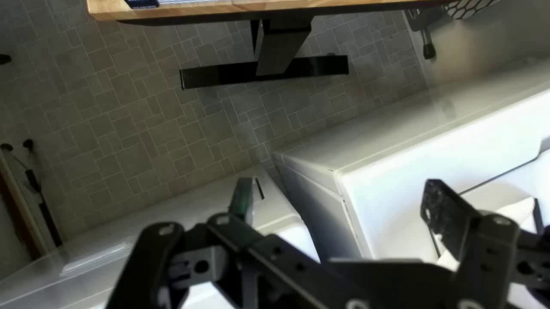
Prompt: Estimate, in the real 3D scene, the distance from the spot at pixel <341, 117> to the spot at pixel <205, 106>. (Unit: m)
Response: About 0.55 metres.

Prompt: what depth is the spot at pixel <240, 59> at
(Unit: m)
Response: About 1.25 metres.

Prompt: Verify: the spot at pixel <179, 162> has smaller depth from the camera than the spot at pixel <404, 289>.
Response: No.

